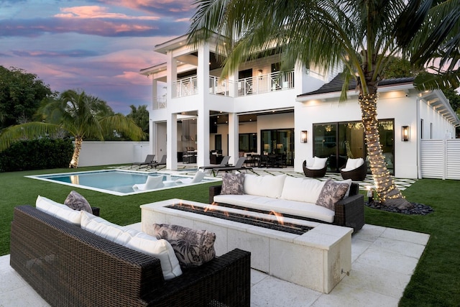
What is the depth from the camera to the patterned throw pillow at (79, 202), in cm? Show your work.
Edge pixels: (66, 197), (92, 213)
Actual span across the view ~ 35.4 cm
Span in pixels = sqrt((92 - 66)**2 + (213 - 197)**2) = 31 px
Focal length ~ 300 px
Depth = focal length * actual span / span in pixels = 300 * 35.4 / 31 = 342.6 cm
